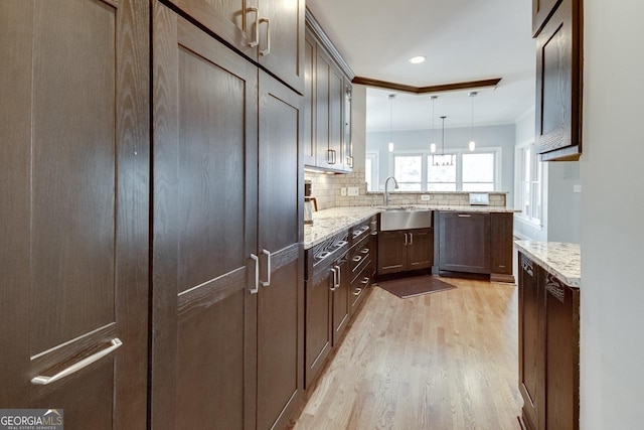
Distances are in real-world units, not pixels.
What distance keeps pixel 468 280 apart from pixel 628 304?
12.8ft

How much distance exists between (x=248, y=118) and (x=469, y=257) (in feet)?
13.5

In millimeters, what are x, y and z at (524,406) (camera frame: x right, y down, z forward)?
(1023, 965, 1724)

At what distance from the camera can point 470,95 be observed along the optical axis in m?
5.33

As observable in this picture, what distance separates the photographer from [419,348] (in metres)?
2.57

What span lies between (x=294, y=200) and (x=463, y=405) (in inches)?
58.2

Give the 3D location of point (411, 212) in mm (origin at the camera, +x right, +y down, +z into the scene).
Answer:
(1160, -26, 4449)

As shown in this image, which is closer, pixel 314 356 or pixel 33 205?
pixel 33 205

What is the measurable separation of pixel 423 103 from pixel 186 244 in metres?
5.93

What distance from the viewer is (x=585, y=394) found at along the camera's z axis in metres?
1.09

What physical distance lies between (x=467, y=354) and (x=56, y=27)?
2759mm

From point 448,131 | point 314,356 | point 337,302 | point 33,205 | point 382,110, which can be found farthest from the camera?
point 448,131

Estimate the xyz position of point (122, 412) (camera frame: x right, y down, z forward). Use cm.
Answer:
(-42, 41, 71)

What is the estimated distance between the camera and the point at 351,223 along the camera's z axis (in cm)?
279

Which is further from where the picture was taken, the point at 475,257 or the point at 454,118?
the point at 454,118

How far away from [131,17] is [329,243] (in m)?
1.64

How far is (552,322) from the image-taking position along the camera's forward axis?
1.30 m

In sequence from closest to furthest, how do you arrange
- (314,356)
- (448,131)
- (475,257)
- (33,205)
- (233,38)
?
(33,205), (233,38), (314,356), (475,257), (448,131)

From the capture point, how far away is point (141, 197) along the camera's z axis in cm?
75

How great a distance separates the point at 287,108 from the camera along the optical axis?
154 centimetres

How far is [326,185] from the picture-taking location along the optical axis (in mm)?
4336

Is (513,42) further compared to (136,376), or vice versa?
(513,42)

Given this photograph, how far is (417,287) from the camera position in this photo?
4.16 meters
